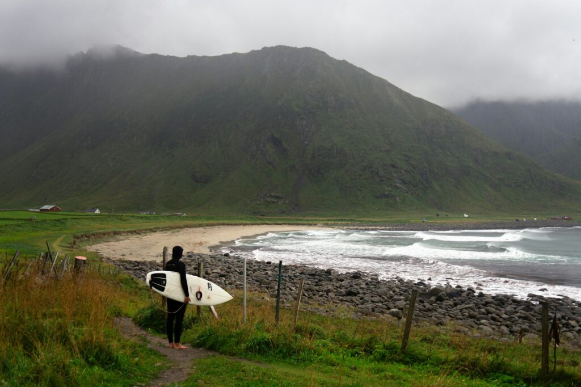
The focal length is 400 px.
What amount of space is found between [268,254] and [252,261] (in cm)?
746

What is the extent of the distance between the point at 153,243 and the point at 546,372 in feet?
149

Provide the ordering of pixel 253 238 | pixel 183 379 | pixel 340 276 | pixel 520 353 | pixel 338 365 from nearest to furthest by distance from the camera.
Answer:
pixel 183 379, pixel 338 365, pixel 520 353, pixel 340 276, pixel 253 238

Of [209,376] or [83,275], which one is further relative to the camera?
[83,275]

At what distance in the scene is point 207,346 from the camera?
9.49m

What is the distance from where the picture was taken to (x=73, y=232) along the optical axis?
46.1m

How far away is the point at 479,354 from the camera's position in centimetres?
969

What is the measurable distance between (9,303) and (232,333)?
4.68 m

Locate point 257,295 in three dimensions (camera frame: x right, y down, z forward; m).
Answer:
(-1.63, 4.99, 19.42)

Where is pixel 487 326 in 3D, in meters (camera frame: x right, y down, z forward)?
(8.37, 5.65, 16.83)

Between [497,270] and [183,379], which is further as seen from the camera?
[497,270]

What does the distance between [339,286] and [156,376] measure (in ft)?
61.5

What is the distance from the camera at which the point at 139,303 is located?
14.2m

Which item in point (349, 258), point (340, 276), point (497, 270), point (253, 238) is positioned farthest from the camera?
point (253, 238)

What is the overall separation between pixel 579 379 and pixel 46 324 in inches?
430

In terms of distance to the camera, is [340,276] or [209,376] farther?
[340,276]

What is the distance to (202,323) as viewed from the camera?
11.0m

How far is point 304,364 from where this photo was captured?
28.6 ft

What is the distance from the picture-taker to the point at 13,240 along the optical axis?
106 feet

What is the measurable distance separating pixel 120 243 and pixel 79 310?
1618 inches

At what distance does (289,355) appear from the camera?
9.19 m

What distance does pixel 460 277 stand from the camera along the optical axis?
30.8 m

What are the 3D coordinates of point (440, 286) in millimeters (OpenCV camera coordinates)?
(9280, 5772, 24516)
